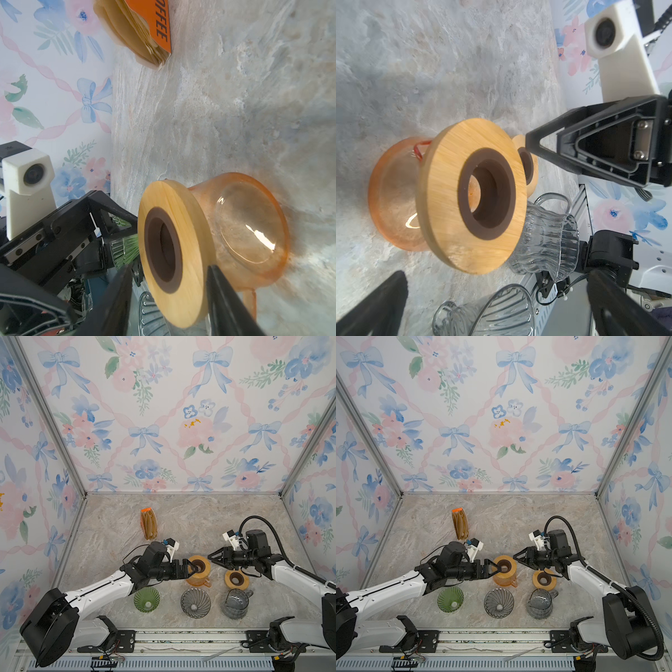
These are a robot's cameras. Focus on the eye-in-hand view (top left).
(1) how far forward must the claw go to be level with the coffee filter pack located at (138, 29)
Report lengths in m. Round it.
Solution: approximately 0.29 metres
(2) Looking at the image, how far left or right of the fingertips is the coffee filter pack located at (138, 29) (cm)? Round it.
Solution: 4 centimetres left
